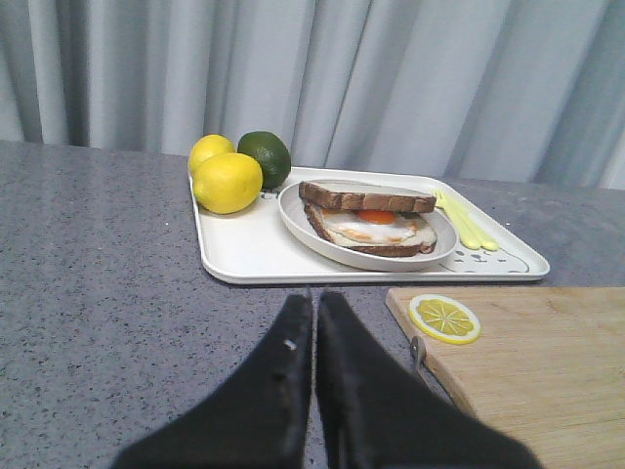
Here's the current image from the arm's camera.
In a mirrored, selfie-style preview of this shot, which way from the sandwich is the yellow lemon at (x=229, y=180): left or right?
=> right
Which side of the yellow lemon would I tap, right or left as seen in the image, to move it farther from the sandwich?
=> right
